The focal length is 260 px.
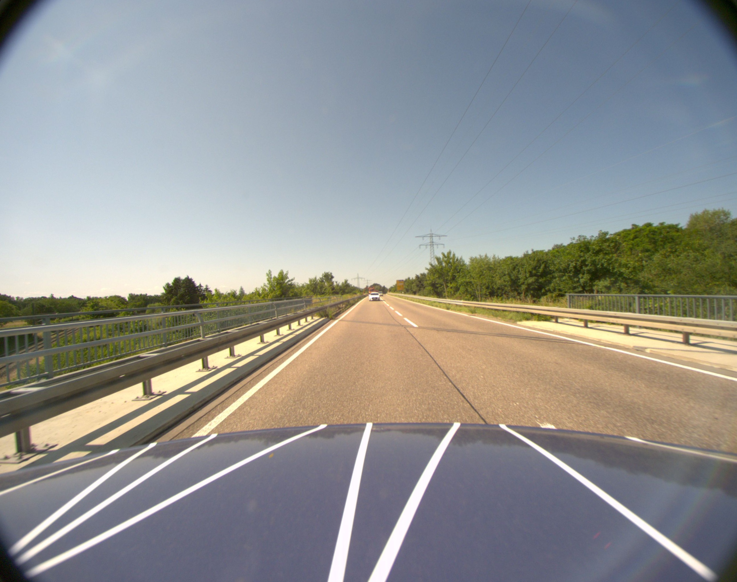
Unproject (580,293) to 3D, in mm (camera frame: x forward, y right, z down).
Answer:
(16354, 13277, -11)

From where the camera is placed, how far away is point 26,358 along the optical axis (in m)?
4.52

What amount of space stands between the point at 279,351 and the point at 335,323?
6479 millimetres

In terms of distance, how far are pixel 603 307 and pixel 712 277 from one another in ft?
49.7

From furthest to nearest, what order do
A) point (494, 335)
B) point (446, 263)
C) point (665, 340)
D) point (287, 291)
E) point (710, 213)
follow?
point (710, 213)
point (446, 263)
point (287, 291)
point (494, 335)
point (665, 340)

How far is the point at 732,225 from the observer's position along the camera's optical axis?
59.8 meters

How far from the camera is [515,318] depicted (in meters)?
12.0

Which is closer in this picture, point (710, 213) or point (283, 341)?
point (283, 341)

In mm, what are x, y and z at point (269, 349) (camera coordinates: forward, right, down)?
(7583, -2949, 1624)

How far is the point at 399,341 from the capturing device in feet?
29.1

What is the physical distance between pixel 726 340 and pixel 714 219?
89596mm

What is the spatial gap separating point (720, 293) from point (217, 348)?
24936mm

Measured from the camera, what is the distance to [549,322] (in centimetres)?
1074

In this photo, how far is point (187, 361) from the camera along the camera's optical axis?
419 cm

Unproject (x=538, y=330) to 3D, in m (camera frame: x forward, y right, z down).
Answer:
(9.83, 6.38, 1.38)

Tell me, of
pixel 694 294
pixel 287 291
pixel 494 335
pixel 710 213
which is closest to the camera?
pixel 494 335

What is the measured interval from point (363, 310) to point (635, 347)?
59.1ft

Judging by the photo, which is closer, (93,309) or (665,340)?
(665,340)

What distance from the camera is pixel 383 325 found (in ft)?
43.9

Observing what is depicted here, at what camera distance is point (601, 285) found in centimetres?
1751

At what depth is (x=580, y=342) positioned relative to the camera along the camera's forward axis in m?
7.59

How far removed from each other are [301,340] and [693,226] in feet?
312

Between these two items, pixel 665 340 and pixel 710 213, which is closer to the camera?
pixel 665 340
